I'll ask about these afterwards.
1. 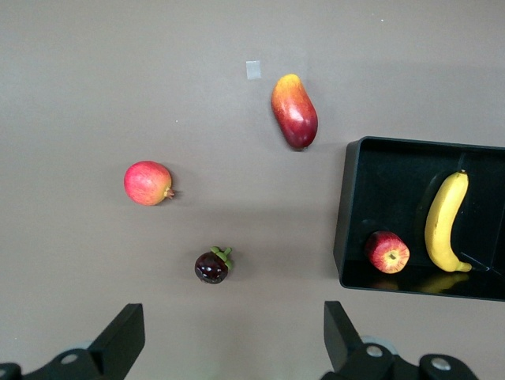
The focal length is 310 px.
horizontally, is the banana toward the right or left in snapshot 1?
right
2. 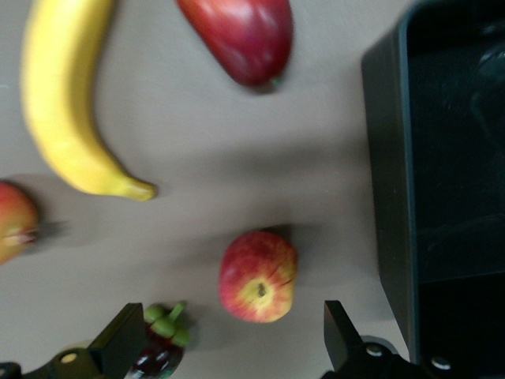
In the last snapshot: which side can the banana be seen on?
left
